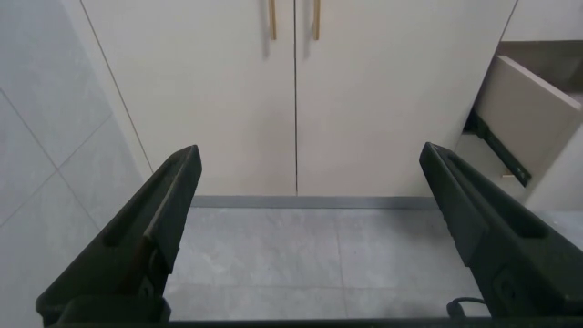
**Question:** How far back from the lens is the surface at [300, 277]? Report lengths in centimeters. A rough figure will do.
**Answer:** 85

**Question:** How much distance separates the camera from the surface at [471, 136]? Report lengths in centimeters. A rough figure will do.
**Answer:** 77

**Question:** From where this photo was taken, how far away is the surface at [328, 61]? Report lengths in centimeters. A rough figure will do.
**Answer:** 65

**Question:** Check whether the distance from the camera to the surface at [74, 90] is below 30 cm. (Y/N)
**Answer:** N.

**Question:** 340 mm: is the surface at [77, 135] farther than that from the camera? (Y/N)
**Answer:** Y.

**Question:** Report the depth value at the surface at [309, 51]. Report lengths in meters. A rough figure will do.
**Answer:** 0.63

